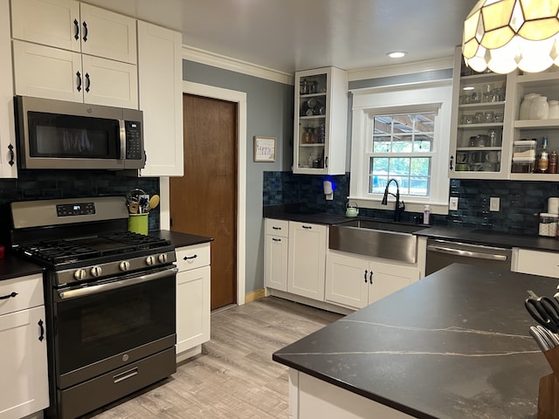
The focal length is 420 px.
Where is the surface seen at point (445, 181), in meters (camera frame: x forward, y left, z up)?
(3.83, -1.50, 0.26)

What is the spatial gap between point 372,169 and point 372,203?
0.37 metres

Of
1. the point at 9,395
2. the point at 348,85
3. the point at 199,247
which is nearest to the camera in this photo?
the point at 9,395

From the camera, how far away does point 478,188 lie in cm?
362

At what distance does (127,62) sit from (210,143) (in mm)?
1193

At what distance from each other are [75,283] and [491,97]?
3.18 meters

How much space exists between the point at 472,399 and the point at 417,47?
119 inches

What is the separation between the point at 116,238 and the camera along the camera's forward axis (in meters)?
2.75

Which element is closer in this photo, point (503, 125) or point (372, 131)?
point (503, 125)

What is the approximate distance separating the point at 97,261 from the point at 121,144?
0.80 meters

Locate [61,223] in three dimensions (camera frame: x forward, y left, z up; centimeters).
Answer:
(264, 136, -9)

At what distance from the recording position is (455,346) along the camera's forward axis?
1290mm

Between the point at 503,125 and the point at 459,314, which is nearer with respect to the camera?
the point at 459,314

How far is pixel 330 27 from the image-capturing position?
2955 millimetres

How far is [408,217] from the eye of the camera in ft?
13.4

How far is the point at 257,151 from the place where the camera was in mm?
4238

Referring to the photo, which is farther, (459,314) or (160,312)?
(160,312)

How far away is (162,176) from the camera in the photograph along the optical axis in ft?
10.6

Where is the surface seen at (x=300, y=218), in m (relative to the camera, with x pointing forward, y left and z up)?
(4.19, -0.21, -0.09)

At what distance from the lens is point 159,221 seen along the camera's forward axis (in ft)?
11.1

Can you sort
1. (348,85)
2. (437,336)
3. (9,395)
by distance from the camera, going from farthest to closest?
(348,85), (9,395), (437,336)

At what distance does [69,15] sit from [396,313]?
241 cm

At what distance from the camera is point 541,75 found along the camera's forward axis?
3.02 metres
